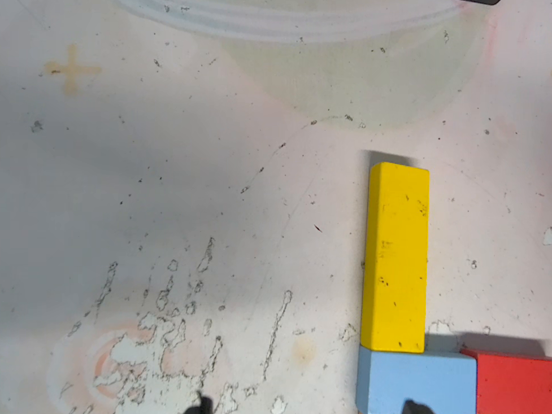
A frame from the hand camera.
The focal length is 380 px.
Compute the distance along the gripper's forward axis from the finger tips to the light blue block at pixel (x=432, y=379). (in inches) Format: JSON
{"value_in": 2.6}
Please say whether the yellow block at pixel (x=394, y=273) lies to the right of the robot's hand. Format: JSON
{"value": true}
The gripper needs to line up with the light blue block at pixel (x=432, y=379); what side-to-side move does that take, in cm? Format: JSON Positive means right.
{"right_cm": 6.2}
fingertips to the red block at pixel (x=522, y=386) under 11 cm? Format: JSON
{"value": false}
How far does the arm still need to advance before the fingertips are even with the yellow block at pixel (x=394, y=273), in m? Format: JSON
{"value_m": 0.092}
